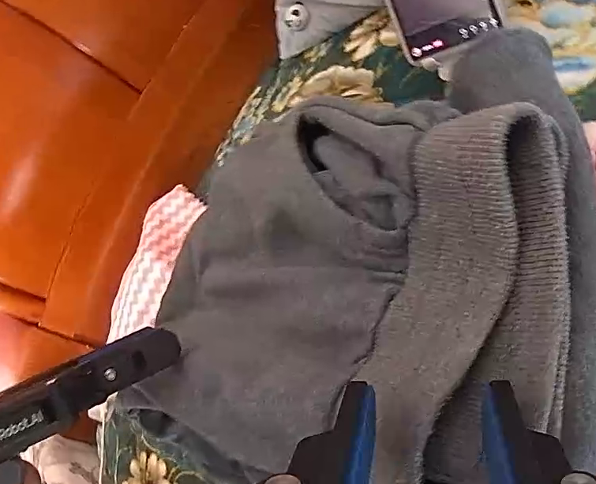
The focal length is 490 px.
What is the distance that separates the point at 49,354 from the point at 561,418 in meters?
0.584

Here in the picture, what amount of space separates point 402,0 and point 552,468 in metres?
0.330

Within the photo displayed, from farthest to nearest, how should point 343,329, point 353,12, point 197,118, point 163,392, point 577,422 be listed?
point 197,118
point 353,12
point 163,392
point 343,329
point 577,422

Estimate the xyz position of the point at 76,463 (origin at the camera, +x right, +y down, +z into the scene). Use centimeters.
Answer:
(-27.7, 24.5, 48.9)

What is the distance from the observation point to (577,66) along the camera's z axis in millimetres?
256

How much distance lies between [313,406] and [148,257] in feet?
1.306

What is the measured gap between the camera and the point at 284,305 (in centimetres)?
17.7

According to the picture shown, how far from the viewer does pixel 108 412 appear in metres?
0.518

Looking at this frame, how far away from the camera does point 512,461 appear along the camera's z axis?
76 millimetres

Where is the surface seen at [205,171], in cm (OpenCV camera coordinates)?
(-11.9, -8.8, 60.4)

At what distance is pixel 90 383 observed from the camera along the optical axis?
0.638 ft

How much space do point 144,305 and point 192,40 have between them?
1.062 ft

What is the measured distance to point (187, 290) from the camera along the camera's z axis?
0.225 metres

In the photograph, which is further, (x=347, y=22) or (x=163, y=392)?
(x=347, y=22)

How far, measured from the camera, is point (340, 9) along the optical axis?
0.472 meters

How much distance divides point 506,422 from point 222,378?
12.7cm

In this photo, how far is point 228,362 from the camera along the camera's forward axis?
19.1 centimetres

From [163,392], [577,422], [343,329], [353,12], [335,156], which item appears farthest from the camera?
[353,12]

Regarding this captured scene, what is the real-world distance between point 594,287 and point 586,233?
16mm

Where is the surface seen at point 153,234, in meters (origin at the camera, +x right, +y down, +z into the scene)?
(-0.162, -0.009, 0.525)

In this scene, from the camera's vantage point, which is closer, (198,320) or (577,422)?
(577,422)

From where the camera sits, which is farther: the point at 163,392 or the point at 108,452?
the point at 108,452

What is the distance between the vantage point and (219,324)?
0.204 metres
